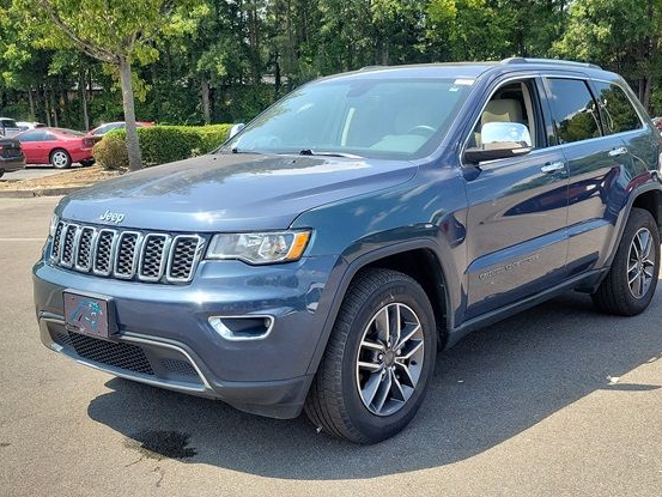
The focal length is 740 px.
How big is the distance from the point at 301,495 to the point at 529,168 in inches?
95.6

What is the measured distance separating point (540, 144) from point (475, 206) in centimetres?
104

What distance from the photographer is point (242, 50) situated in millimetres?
45866

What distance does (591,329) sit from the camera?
17.8 ft

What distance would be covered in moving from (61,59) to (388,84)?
1595 inches

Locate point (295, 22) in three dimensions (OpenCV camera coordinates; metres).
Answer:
(-2.31, -14.56, 47.33)

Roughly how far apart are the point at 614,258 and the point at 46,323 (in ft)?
13.0

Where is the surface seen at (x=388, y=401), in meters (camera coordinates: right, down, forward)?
(0.29, 0.78, 3.73)

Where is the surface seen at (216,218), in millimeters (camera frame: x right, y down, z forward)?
(-502, -131, 3227)

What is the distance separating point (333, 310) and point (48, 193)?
13930 millimetres

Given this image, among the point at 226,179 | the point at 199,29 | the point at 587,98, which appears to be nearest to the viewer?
the point at 226,179

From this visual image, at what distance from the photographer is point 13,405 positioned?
13.9 ft

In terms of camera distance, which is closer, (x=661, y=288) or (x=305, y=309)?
(x=305, y=309)

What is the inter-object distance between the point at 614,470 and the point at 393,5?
42.7 m

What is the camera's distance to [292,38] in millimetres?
47154

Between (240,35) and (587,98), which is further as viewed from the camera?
(240,35)

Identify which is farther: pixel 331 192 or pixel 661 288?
pixel 661 288

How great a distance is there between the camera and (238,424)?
3.94 meters

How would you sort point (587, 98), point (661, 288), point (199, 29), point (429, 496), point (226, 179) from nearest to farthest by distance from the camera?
point (429, 496), point (226, 179), point (587, 98), point (661, 288), point (199, 29)

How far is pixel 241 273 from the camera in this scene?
315 centimetres

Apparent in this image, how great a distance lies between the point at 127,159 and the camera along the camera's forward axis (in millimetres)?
19234

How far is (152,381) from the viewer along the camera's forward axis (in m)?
3.41

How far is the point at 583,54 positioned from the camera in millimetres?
39261
